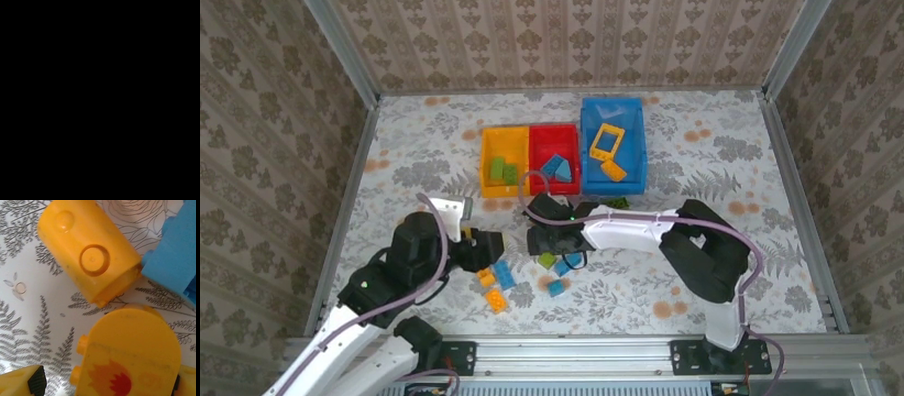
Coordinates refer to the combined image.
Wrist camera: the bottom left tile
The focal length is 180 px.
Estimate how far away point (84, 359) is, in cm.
7.6
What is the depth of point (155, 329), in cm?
6.9
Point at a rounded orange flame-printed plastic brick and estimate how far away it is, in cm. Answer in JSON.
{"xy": [130, 364], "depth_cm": 7.2}
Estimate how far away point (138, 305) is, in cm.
9.5
